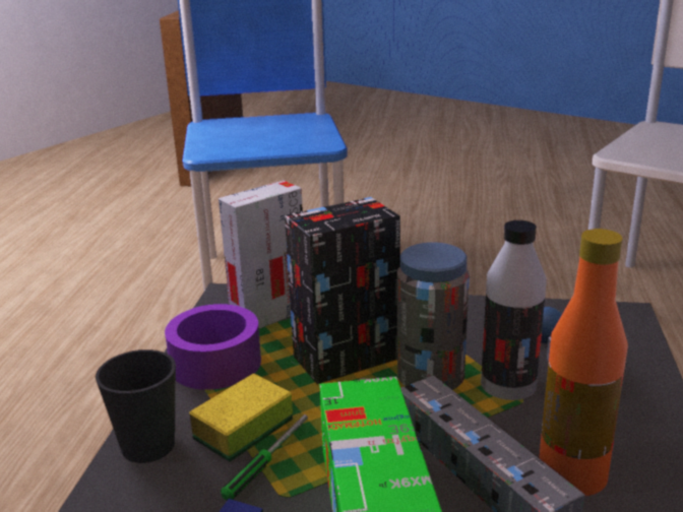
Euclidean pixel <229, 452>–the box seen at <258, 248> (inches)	10
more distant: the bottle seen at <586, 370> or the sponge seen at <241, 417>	sponge
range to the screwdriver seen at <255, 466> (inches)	27
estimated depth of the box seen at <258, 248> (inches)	35
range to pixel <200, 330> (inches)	35
